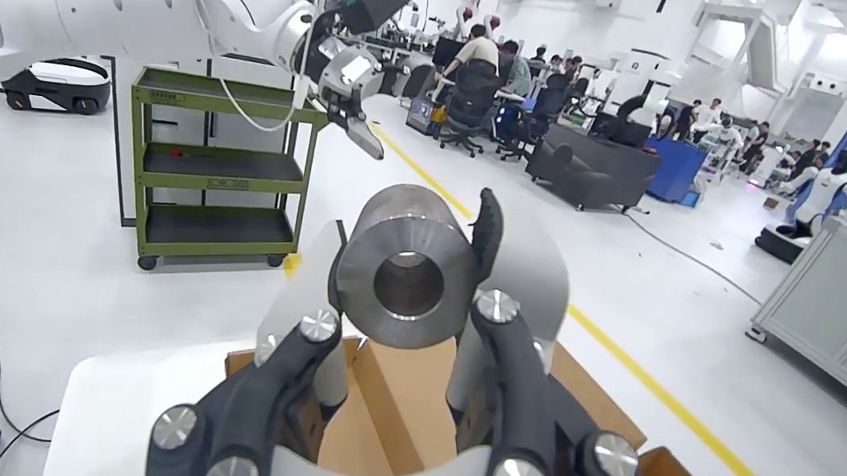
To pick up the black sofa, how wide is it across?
~56.5 cm.
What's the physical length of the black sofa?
~97.1 cm.
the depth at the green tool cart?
~158.2 cm.
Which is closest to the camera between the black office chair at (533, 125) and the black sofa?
The black sofa.
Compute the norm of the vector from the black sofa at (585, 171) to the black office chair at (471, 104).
~126.2 cm.
